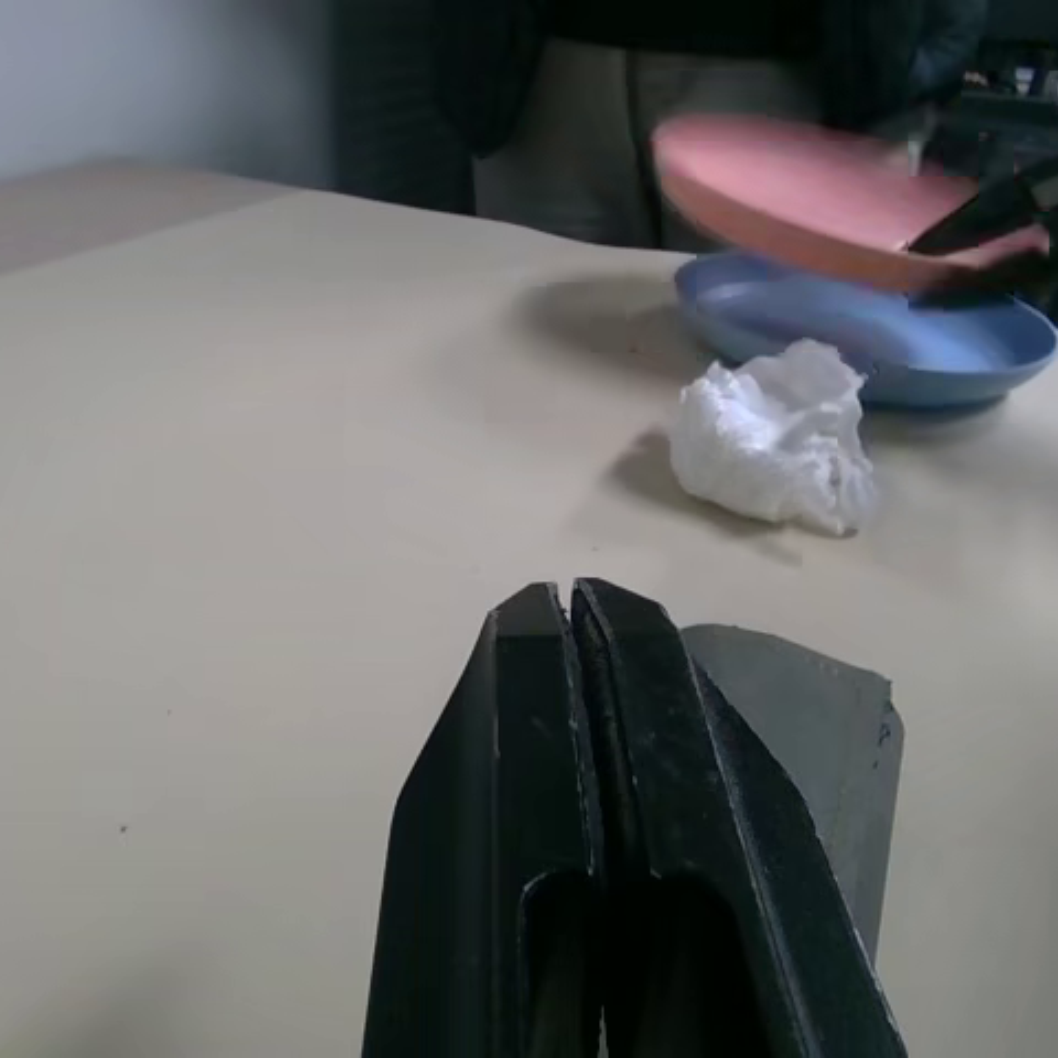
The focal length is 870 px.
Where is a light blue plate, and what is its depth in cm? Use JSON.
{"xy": [871, 331], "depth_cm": 46.7}
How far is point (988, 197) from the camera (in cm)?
32.6
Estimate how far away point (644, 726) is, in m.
0.067
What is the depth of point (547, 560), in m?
0.274
